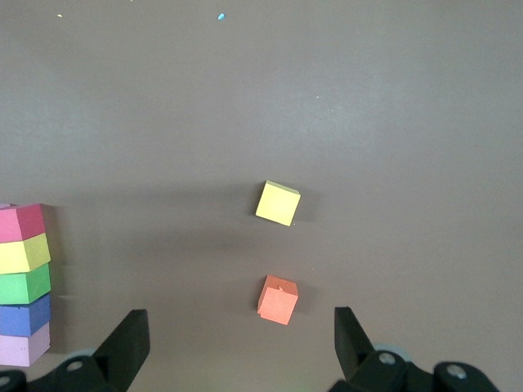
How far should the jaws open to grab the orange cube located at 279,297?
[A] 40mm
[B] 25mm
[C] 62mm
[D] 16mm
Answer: C
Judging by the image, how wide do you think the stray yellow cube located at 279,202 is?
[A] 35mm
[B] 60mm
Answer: B
